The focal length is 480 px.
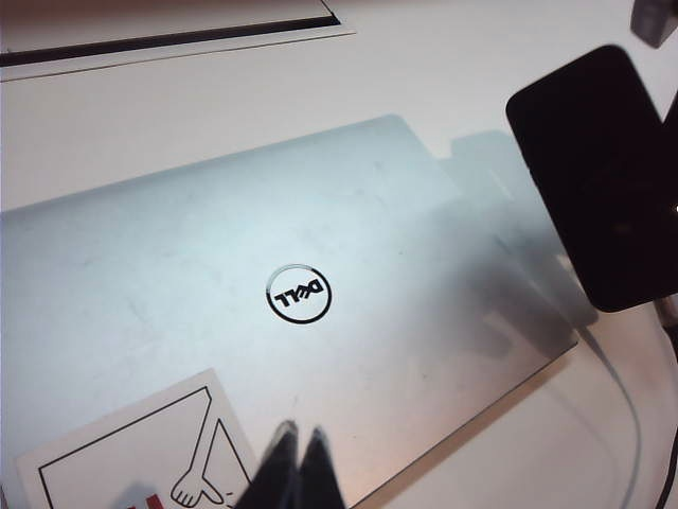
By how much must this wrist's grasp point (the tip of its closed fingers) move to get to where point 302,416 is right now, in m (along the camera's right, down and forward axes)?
(-0.015, 0.046, 0.158)

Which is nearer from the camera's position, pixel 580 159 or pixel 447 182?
pixel 580 159

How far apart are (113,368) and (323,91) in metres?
0.29

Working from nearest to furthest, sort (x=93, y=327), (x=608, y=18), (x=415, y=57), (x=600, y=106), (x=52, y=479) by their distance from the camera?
(x=52, y=479), (x=93, y=327), (x=600, y=106), (x=415, y=57), (x=608, y=18)

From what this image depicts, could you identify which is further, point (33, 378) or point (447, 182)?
point (447, 182)

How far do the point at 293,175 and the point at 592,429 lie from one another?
0.26 metres

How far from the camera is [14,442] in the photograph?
0.696 feet

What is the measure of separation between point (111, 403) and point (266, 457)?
0.08 meters

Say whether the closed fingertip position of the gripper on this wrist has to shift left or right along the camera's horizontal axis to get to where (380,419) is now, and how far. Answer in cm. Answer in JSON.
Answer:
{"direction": "right", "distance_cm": 2.7}

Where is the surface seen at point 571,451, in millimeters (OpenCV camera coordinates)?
(141, 123, 305)

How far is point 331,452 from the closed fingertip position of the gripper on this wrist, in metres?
0.17

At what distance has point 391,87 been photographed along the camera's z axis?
456 mm

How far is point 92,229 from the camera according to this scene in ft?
0.90

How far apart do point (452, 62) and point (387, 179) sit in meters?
0.22

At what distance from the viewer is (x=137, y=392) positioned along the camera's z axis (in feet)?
0.78

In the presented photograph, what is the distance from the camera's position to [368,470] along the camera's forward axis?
248mm

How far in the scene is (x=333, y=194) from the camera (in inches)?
13.32

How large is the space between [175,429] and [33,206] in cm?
15.2

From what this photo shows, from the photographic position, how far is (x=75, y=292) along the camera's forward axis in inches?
10.01

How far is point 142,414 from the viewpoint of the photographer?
0.762 feet

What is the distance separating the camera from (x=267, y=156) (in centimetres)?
34.0

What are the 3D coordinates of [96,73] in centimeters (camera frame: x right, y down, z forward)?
(-19.0, -13.8, 36.7)

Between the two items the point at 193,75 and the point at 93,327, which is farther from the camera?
the point at 193,75

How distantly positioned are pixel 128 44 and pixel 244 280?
0.24 meters

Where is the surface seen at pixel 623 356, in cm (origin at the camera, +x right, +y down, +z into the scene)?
(20.3, 7.4, 35.7)

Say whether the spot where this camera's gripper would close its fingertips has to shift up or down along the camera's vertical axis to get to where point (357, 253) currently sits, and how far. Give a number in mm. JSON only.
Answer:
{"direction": "up", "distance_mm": 39}

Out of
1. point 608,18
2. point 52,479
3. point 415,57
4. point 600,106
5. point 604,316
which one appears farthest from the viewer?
point 608,18
